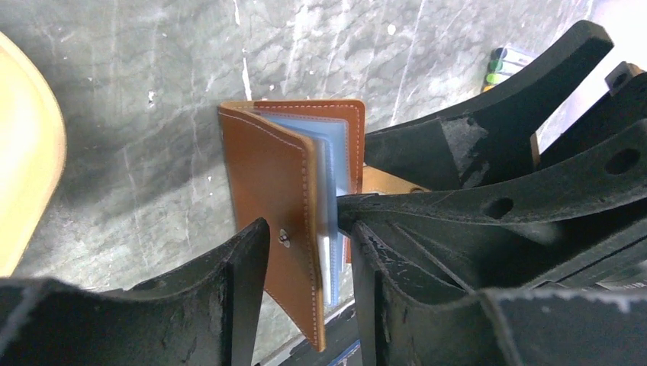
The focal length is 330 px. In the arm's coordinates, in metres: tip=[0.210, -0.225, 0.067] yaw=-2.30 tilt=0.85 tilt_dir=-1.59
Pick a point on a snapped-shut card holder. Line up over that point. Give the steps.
Snapped-shut card holder: at (293, 140)
Spot straight below the gripper: (242, 184)
Offset right in the image ≈ -0.015 m (measured parallel to the ground, though from here the point appears right of the landing spot)
Offset up in the image ≈ 0.042 m
Image right, in the arm's axes = (cos(yaw), sin(yaw)) = (cos(-2.30), sin(-2.30)) = (-0.666, -0.746)
Image up, in the arm's axes = (-sin(yaw), cos(yaw)) = (0.746, -0.666)
Move = offset right * image right + offset up * image up = -0.015 * (-0.666, -0.746) + 0.042 * (0.746, -0.666) = (0.041, -0.017) m
Target = tip + move = (0.210, -0.225) + (0.041, -0.017) = (0.251, -0.242) m
Length of the move = sqrt(0.041^2 + (-0.017)^2) = 0.044 m
Lined up already (within 0.02 m)? 0.044 >= 0.02, so no
